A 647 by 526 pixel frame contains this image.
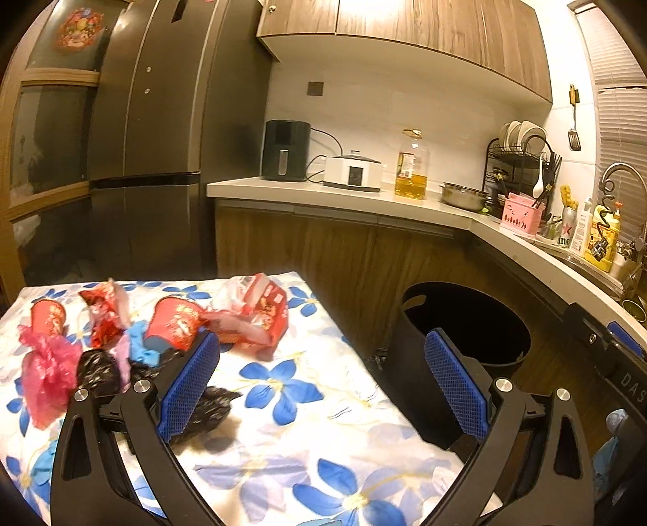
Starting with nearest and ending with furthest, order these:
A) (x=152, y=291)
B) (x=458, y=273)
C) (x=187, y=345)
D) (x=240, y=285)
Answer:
(x=187, y=345) → (x=240, y=285) → (x=152, y=291) → (x=458, y=273)

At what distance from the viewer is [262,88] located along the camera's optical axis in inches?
41.93

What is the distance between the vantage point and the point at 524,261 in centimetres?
44.5

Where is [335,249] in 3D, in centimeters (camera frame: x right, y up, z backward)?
(4.6, 5.4, -88.8)

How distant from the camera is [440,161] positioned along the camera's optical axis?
120.5 cm

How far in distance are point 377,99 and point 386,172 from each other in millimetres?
429

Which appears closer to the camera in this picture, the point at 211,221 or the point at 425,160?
the point at 211,221

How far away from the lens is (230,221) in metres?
0.895

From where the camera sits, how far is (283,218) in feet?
2.851

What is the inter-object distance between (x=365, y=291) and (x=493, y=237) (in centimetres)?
50.7

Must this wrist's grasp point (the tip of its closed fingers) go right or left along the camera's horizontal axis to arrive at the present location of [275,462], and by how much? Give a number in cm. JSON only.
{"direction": "left", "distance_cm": 4.3}

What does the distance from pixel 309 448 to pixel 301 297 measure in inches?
12.25

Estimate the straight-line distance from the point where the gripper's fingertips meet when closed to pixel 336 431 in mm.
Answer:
161

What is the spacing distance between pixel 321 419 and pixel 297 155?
1099mm

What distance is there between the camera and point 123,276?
2.986 ft

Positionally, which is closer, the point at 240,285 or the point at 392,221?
the point at 240,285

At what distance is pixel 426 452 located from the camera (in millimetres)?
192

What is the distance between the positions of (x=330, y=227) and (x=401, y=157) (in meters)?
0.546

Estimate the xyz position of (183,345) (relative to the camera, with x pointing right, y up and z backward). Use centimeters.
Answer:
(-16.2, -9.5, -25.0)

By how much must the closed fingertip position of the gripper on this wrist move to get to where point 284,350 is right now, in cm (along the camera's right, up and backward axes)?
(-5.3, -8.6, -20.7)

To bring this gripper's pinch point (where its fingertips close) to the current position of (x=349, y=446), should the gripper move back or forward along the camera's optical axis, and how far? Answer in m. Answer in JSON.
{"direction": "forward", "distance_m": 0.069}

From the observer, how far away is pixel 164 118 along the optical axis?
0.634m

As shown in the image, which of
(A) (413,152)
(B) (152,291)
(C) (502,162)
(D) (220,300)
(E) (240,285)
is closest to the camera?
(D) (220,300)

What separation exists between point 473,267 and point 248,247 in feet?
2.726

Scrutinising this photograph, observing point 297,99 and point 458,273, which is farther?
point 297,99

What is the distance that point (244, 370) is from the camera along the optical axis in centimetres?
27.5

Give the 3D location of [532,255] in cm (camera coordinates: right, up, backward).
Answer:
(47.6, 2.2, -41.5)
